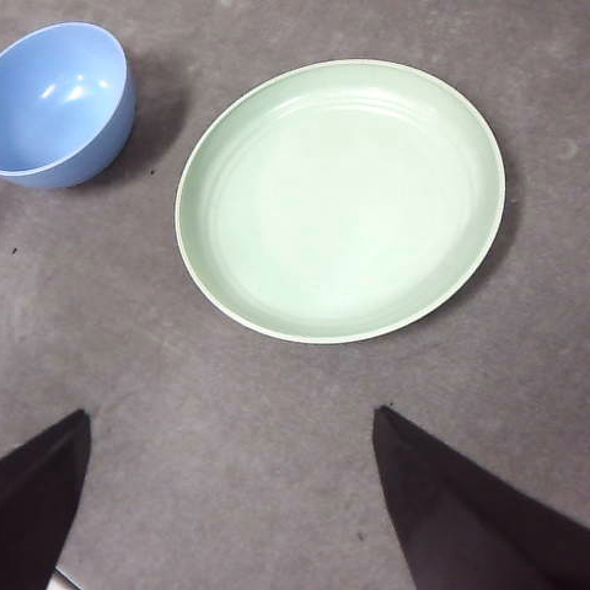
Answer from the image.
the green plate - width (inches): 7.8
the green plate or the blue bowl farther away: blue bowl
